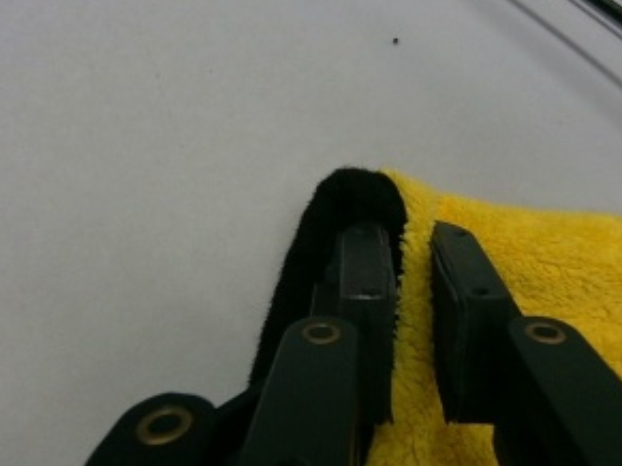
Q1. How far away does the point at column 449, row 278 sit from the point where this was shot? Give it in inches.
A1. Roughly 3.0 inches.

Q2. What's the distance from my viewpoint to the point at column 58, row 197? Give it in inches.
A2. Around 5.1 inches.

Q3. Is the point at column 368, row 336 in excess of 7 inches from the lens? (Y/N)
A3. N

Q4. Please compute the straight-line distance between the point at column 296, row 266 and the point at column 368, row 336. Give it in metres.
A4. Just about 0.040 metres.

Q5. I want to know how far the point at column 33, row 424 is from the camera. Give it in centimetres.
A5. About 10.7 centimetres.

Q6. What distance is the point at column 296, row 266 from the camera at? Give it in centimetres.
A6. About 10.9 centimetres.

